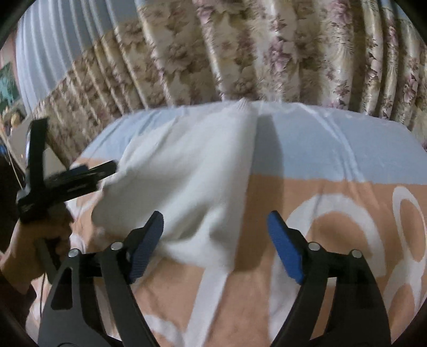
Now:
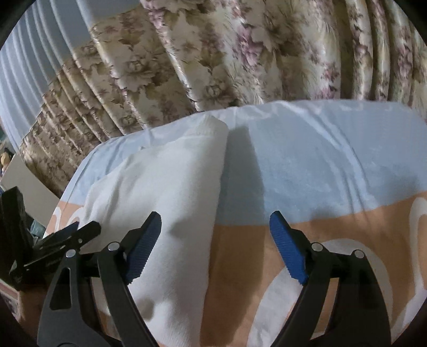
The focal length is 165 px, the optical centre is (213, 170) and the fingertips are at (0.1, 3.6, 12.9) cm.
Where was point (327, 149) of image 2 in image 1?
[331, 139]
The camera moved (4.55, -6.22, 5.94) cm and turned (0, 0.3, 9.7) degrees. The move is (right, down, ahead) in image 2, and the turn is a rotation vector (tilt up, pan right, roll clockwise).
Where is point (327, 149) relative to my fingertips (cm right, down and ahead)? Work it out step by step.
Match in image 1: (331, 139)
Lens distortion: too large to triangulate
Depth ≈ 17.9 cm
Right of the camera ≈ 15.0 cm
Down from the camera ≈ -2.7 cm
Offset = (right, down, depth) - fingertips = (15.0, -2.7, 17.9) - (0.1, 3.6, 12.9) = (14.9, -6.3, 5.0) cm
Is that point where the fingertips would close? no
